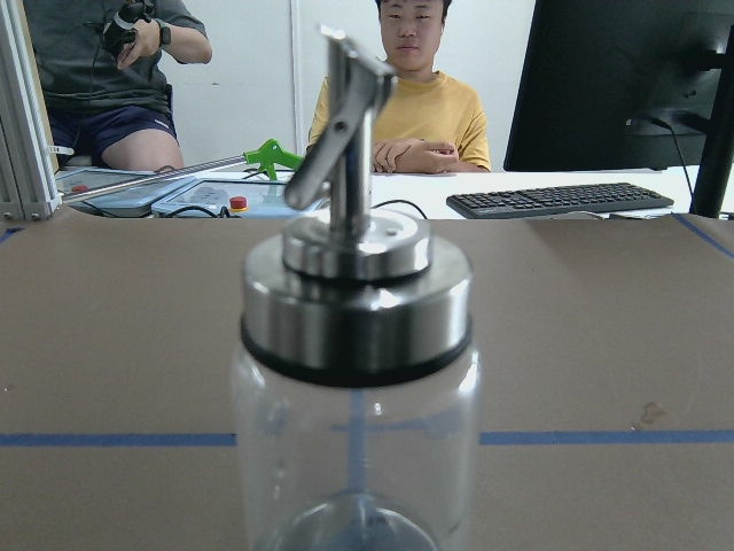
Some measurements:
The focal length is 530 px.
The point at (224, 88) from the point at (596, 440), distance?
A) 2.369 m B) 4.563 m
A

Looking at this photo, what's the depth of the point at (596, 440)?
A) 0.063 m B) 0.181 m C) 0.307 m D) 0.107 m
C

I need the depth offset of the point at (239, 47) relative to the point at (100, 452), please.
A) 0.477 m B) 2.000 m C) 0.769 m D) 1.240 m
B

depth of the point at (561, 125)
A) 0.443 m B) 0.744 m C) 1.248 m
B

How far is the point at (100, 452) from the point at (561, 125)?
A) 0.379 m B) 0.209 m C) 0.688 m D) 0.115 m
C

